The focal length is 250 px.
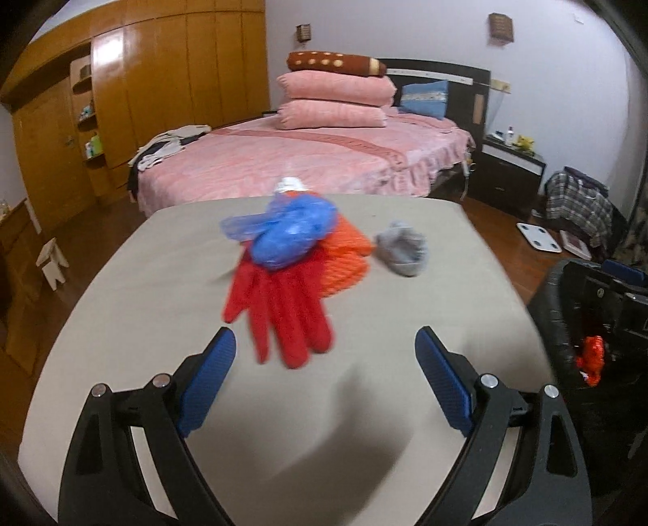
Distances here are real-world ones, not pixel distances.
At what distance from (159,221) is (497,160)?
1.841 metres

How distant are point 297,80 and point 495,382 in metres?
1.399

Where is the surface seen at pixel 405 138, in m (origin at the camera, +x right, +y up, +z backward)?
(0.382, 0.610, -1.044)

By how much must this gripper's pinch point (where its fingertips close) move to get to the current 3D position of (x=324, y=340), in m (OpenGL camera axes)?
(-0.001, -0.021, -0.050)

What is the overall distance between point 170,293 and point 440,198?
1.365 meters

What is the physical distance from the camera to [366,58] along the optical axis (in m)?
0.980

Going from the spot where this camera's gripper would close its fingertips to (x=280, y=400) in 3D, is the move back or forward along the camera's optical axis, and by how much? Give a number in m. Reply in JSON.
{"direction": "forward", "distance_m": 0.025}

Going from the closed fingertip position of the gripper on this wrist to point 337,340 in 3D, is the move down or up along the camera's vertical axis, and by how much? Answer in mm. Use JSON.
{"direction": "down", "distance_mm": 26}

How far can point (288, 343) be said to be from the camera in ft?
0.581

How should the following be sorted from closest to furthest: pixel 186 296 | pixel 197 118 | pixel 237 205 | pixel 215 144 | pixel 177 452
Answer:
pixel 177 452
pixel 186 296
pixel 237 205
pixel 215 144
pixel 197 118

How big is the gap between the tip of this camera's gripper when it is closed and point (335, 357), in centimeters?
6.4

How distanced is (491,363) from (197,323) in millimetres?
266

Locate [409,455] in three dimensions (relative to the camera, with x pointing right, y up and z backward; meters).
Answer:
(0.054, -0.122, -0.120)

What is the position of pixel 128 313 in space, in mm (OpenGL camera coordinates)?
(-223, -54, -212)

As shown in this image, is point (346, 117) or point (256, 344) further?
point (346, 117)

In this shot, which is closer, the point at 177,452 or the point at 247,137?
the point at 177,452

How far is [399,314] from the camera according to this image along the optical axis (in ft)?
0.698

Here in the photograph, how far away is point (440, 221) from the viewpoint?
33.8cm

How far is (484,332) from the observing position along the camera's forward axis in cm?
18.9

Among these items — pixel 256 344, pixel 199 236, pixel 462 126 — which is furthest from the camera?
pixel 462 126

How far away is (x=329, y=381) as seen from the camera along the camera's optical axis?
0.168 metres

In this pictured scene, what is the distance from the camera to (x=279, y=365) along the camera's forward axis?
0.177m

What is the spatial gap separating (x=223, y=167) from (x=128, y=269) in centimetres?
54.6

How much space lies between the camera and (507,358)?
0.541ft

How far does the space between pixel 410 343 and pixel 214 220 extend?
0.324 m

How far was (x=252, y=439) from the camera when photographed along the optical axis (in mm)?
132

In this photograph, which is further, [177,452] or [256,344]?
[256,344]
